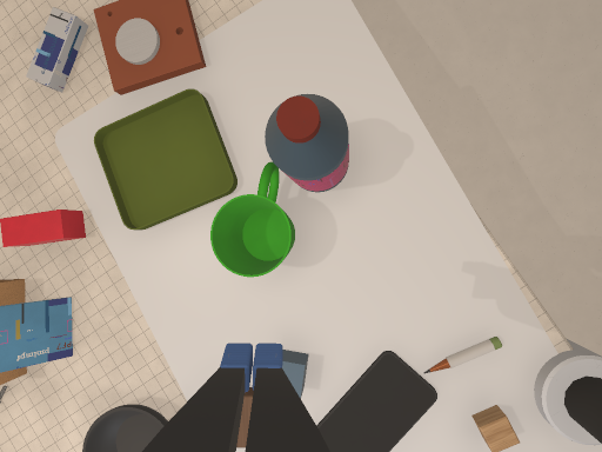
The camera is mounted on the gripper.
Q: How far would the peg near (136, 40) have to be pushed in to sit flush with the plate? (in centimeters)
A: about 0.7cm
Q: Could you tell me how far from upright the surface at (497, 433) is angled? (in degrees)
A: about 90 degrees
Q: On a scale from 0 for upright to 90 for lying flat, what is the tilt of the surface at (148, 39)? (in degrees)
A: about 90 degrees
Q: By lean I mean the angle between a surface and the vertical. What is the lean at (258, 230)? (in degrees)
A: about 90 degrees
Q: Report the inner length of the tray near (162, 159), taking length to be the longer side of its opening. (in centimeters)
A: about 13.8cm
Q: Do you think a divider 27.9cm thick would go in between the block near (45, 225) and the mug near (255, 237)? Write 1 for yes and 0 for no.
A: 0
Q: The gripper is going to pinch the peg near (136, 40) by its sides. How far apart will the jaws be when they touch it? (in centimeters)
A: about 5.1cm
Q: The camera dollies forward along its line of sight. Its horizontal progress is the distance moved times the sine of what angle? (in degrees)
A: about 7 degrees
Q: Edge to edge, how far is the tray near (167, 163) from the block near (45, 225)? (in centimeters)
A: about 5.3cm
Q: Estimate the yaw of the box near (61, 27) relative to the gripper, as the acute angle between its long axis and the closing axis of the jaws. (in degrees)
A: about 68 degrees
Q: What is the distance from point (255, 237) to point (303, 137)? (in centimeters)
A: about 20.5cm
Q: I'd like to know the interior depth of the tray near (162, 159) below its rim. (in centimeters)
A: about 1.5cm
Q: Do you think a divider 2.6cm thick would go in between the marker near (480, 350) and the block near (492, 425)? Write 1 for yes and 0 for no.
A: 1
